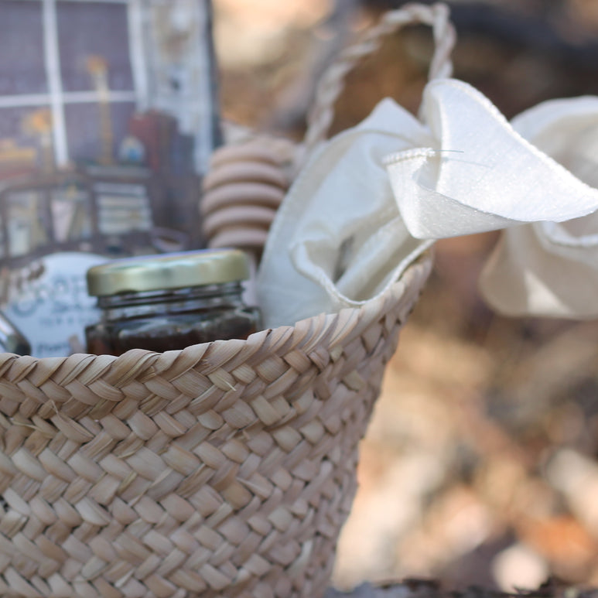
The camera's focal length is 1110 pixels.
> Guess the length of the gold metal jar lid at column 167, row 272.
1.9 inches
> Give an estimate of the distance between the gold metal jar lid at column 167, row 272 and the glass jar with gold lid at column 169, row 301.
0.5 inches
